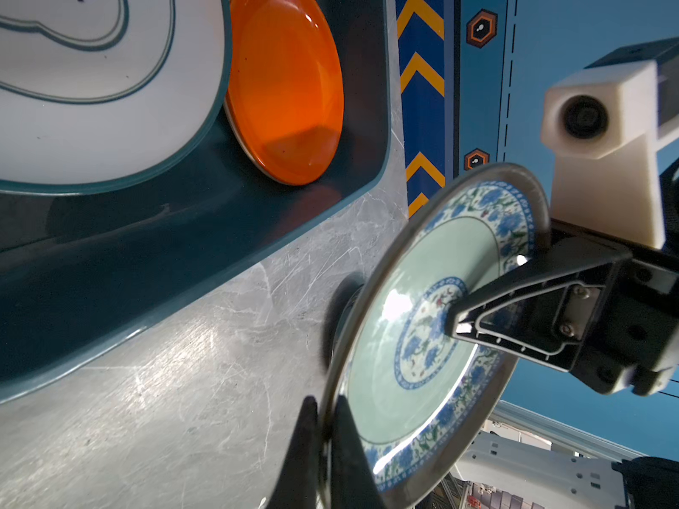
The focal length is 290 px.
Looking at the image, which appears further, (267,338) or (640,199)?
(267,338)

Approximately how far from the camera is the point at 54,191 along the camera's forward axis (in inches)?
4.53

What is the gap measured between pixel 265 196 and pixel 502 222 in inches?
7.17

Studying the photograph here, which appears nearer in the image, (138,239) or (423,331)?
(423,331)

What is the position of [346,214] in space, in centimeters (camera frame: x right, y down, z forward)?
(0.8, -5.1, 38.9)

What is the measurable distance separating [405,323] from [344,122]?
25.4 cm

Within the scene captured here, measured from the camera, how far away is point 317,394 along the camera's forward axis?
0.387 metres

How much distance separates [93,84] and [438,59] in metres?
0.533

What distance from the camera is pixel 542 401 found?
2.363 feet

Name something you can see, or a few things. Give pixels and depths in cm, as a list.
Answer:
- orange plate [284,88]: 24.6 cm
- teal plastic bin [148,264]: 16.1 cm

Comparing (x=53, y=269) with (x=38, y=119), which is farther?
(x=53, y=269)

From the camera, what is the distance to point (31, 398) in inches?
5.83

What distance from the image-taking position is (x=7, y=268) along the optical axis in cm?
12.8

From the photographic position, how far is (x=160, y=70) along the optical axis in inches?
5.95

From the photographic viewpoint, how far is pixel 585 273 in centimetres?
14.4

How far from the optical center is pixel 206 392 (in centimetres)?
24.0

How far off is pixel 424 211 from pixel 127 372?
0.214 m

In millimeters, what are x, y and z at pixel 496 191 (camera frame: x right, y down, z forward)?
(67, -25, 126)
